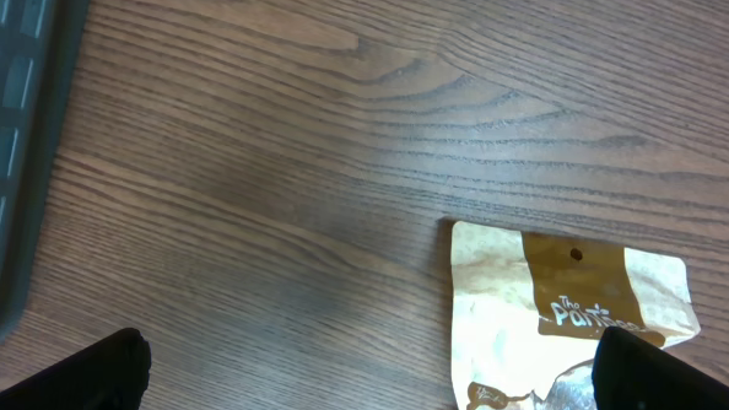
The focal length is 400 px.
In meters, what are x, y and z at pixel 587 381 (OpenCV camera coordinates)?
(0.049, 0.039, 0.086)

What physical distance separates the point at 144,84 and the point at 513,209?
24.5 centimetres

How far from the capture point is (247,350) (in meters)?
0.264

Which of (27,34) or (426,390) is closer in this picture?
(27,34)

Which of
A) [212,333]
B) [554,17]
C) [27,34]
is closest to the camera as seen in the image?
[27,34]

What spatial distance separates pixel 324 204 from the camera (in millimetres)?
254

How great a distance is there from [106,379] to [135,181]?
209mm

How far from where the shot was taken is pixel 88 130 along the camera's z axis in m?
0.250

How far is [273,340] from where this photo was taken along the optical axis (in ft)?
0.864

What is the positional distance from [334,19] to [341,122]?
6.2cm

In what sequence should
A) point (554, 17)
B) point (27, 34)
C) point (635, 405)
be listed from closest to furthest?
point (635, 405) < point (27, 34) < point (554, 17)

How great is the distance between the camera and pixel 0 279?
236mm

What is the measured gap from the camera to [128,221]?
0.256m

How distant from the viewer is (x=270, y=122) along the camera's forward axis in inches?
9.82

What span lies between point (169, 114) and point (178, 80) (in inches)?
0.86

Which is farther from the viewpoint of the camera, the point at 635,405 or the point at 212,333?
the point at 212,333

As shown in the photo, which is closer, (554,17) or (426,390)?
(554,17)

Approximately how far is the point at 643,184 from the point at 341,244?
0.196 meters

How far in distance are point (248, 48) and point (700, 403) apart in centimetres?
25.5

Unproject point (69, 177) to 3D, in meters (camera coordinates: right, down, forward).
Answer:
(-0.190, -0.018, 0.253)

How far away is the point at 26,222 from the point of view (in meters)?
0.243

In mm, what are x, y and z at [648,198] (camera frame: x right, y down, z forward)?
(181, -4, 254)

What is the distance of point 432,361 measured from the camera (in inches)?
10.42
